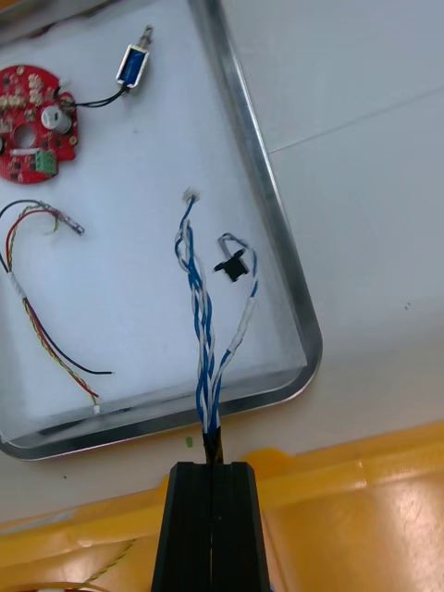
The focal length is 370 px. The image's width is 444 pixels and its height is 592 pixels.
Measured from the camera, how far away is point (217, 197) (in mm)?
277

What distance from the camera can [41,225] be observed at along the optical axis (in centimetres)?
29.8

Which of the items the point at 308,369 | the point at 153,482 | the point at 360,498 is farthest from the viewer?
the point at 153,482

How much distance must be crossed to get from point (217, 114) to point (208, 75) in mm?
32

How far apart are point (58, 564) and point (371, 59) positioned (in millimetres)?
461

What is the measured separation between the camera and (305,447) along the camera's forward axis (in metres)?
0.268

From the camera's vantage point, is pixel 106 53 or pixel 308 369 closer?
pixel 308 369

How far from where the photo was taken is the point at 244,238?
273 millimetres

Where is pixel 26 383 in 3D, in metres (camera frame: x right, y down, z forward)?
(-0.152, 0.071, 0.293)

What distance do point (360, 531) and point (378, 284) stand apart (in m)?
0.179

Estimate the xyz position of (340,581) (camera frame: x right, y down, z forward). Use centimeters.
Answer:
(9.2, 20.8, 26.2)

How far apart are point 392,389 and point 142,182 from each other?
0.796 feet

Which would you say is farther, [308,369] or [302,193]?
[302,193]

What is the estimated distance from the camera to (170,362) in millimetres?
277

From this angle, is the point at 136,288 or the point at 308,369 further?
the point at 136,288

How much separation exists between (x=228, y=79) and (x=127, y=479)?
1.013 feet

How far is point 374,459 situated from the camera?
19.9 cm

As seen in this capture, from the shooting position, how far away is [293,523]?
0.268 m

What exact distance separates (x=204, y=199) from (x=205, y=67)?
4.03 inches

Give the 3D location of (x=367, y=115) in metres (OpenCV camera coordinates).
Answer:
(0.112, -0.132, 0.264)

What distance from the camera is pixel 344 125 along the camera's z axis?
0.875ft

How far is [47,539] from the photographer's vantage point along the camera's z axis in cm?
22.6

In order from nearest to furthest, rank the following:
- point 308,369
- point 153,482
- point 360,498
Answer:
point 308,369 < point 360,498 < point 153,482
